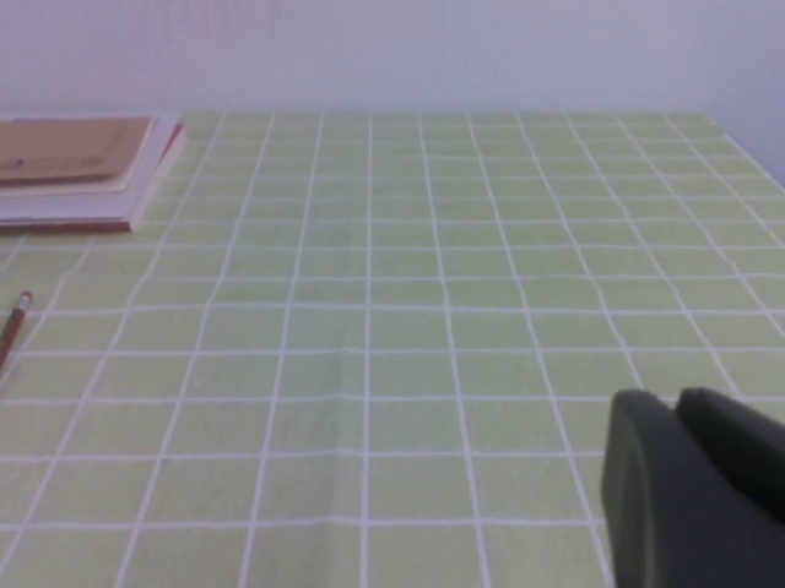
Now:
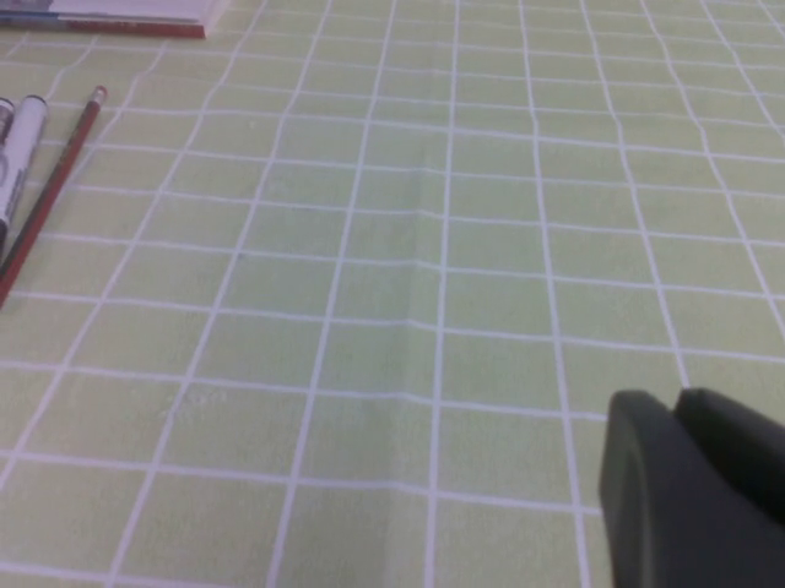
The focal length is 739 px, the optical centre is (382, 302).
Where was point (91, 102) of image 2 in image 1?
[16, 309]
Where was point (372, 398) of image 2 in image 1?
out of view
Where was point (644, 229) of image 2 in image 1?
[553, 394]
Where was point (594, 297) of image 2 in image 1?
[511, 471]
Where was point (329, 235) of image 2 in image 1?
[253, 429]
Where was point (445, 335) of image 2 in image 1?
[370, 527]
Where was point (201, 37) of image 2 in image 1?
[127, 231]
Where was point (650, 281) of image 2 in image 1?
[562, 449]
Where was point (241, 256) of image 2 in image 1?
[165, 462]
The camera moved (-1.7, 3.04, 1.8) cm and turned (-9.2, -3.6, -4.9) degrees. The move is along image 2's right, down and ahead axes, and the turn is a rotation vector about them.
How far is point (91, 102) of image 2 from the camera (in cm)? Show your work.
Same point in image 1: (16, 309)
Lens distortion: small
Without the rotation = (16, 309) rotated by (9.2, 3.6, 4.9) degrees = (73, 162)
Parallax in y = 162 − 102 = 60 px
Pixels from centre = 162 − 302 = -140 px
Depth = (focal length × move down − pixels from centre × move ahead) / parallax = (739 × 3.04 − (-140) × 1.8) / 60 = (2246.56 − (-252)) / 60 = 2498.56 / 60 = 41.6 cm
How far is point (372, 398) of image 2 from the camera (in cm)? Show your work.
Same point in image 1: out of view, so can't triangulate
Estimated depth ≈ 27.6 cm
